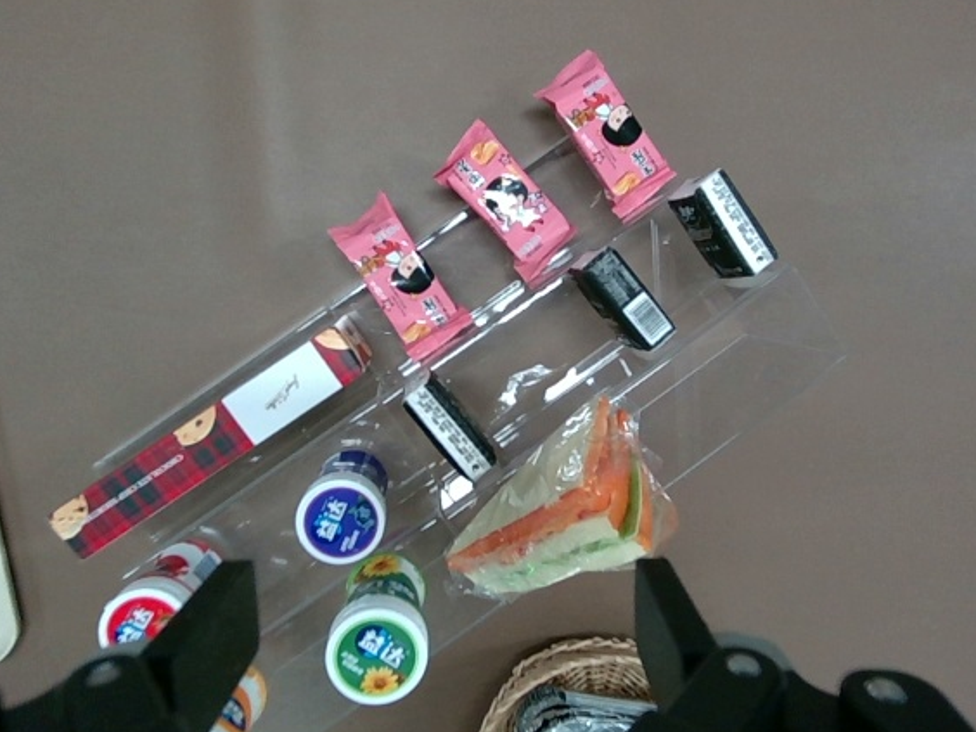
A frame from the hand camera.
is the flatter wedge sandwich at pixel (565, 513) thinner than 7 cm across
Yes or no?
No
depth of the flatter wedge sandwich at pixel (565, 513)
354 mm from the camera.
